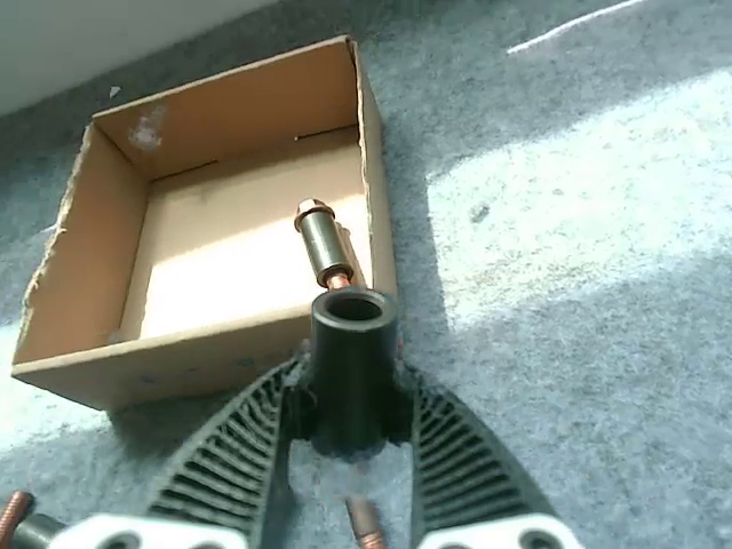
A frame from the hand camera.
Estimate how far from the lens pixel (57, 487) is. In m, please. Use a full sentence.
Answer:
Pixel (57, 487) is at a depth of 0.238 m.
Tell me how far it is between pixel (49, 38) and pixel (299, 532). In m, please. Use a full sentence.
Answer:
Taking depth into account, pixel (49, 38) and pixel (299, 532) are 0.408 m apart.
Is pixel (707, 21) farther from the camera than pixel (422, 309)? Answer yes or no.
Answer:
yes
Between pixel (172, 284) and pixel (299, 532), what's closest to the camera? Use a full sentence.
Answer:
Of pixel (172, 284) and pixel (299, 532), the one in front from the camera's view is pixel (299, 532).
Is it pixel (389, 87) or pixel (49, 38) that's farther from the camera? Use a full sentence.
Answer:
As for pixel (389, 87) and pixel (49, 38), the farther away is pixel (49, 38).
